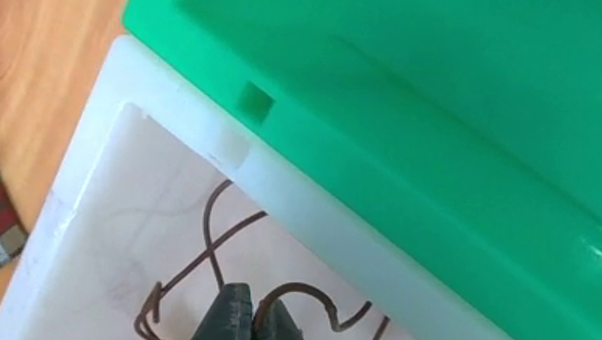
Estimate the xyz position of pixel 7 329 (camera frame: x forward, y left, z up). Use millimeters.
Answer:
(161, 74, -40)

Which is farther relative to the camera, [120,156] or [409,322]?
[120,156]

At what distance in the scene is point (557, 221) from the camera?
14.3cm

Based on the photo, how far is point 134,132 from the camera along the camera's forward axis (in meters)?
0.141

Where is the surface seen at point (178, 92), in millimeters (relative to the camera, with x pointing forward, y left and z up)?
(129, 24, 15)

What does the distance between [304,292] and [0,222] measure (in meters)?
0.137

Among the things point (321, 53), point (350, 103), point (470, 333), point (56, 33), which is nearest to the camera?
point (470, 333)

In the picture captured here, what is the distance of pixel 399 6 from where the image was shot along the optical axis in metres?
0.186

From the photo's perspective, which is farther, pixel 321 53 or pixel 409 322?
pixel 321 53

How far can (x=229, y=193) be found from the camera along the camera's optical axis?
0.660 ft

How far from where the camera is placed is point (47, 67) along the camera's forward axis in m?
0.249

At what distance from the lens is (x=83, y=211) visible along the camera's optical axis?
147 millimetres

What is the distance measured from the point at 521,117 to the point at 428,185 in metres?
0.072

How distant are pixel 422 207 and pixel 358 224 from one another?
0.039 ft

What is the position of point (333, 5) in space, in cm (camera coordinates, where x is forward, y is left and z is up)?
(17.6, -0.8, 4.2)

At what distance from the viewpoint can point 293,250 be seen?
20.6cm

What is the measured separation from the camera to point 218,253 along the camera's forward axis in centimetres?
21.7

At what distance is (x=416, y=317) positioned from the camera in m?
0.113

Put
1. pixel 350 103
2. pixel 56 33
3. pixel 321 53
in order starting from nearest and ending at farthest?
pixel 350 103 → pixel 321 53 → pixel 56 33

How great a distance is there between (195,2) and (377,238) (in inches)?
2.21

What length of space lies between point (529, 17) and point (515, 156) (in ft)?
0.112

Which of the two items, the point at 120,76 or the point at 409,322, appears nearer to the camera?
the point at 409,322
